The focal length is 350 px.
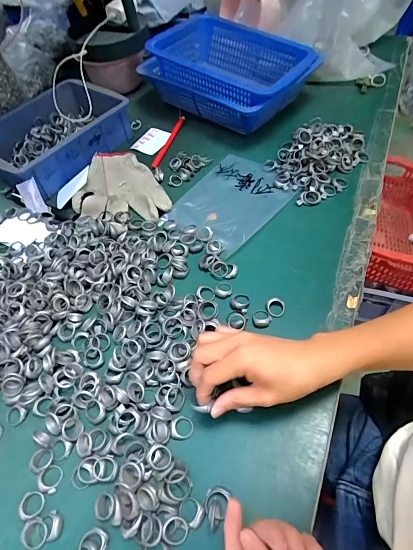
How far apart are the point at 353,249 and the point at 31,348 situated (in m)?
0.42

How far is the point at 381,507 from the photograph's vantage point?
1.176 feet

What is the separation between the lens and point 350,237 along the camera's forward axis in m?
0.47

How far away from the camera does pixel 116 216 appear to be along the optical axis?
52.0cm

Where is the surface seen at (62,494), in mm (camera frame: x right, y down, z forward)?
(-134, 203, 320)

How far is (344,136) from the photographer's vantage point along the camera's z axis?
590 mm

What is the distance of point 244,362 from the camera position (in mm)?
292

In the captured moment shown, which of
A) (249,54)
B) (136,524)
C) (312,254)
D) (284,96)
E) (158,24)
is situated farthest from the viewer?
(158,24)

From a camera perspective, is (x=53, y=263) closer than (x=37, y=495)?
No

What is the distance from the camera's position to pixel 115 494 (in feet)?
1.00

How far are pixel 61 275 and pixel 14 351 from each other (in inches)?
4.23

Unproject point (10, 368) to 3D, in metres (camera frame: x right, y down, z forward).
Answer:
(-0.214, 0.103, 0.378)

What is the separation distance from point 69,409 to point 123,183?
36.6cm

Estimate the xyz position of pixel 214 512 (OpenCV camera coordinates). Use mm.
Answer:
(6, 202, 293)

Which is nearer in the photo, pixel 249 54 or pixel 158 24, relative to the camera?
pixel 249 54

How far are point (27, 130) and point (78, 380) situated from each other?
53.0cm

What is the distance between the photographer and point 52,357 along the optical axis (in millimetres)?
390

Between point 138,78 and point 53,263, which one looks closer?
point 53,263

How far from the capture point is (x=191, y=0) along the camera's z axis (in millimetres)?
862

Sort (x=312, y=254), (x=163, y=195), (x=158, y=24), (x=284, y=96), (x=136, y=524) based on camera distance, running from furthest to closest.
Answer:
(x=158, y=24) > (x=284, y=96) > (x=163, y=195) > (x=312, y=254) > (x=136, y=524)

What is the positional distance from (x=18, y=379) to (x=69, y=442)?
0.309 feet

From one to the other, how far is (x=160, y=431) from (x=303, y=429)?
0.14 m

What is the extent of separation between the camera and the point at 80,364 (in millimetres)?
393
